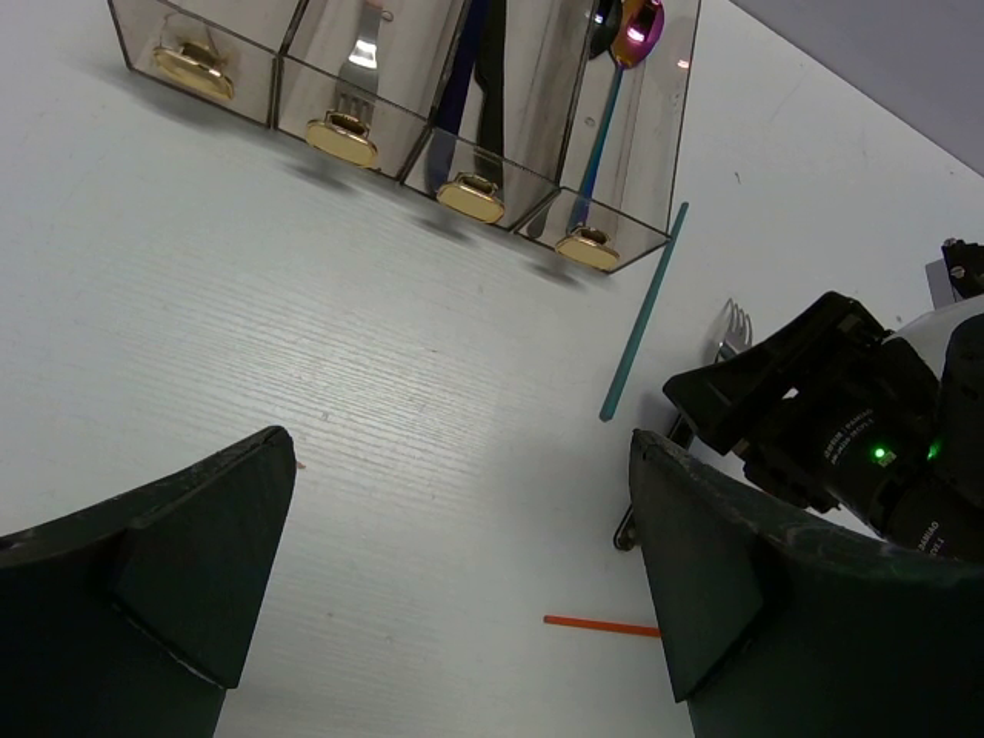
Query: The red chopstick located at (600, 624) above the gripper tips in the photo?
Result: No.
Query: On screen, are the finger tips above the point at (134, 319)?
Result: No.
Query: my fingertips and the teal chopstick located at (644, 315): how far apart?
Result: About 31 cm from the teal chopstick located at (644, 315).
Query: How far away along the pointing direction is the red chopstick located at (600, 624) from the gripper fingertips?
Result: I'd say 3 cm.
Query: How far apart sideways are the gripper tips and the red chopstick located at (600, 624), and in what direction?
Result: It's 8 cm right.
